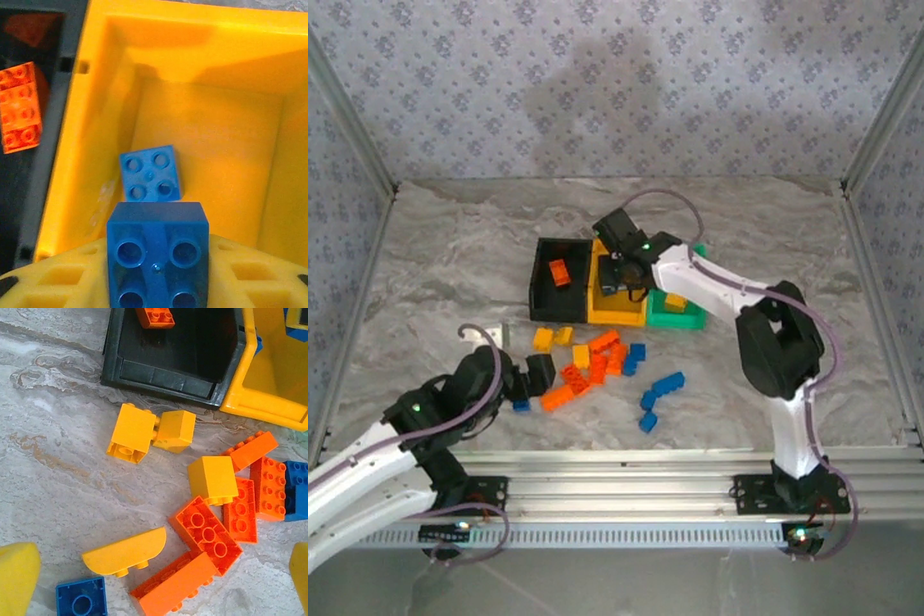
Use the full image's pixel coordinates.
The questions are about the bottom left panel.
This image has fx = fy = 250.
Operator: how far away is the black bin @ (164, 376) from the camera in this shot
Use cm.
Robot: 23.2cm
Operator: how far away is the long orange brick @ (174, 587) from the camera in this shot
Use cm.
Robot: 18.5cm
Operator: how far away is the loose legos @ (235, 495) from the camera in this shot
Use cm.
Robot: 22.7cm
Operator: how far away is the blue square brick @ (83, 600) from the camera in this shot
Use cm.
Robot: 17.6cm
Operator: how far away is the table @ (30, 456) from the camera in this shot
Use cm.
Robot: 20.7cm
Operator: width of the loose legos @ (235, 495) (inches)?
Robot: 1.7in
